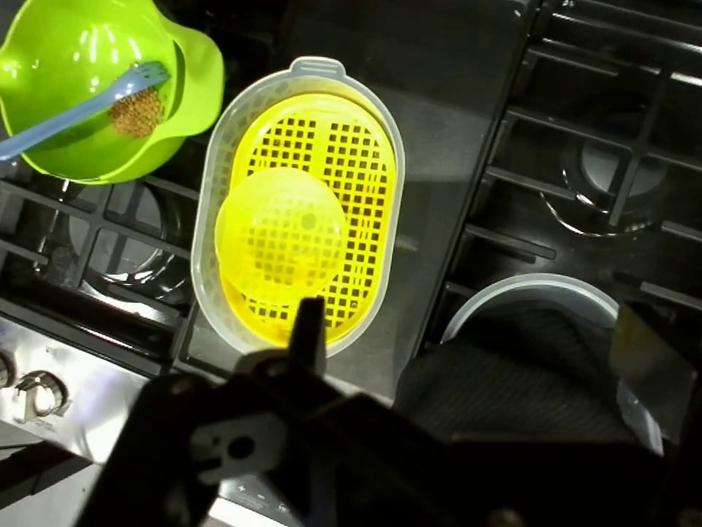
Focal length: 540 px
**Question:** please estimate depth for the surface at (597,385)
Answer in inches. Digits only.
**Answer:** 17.3

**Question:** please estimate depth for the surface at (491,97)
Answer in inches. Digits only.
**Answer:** 20.5

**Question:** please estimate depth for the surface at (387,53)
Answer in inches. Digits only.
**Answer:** 21.1

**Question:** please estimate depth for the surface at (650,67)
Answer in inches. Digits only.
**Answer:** 19.8

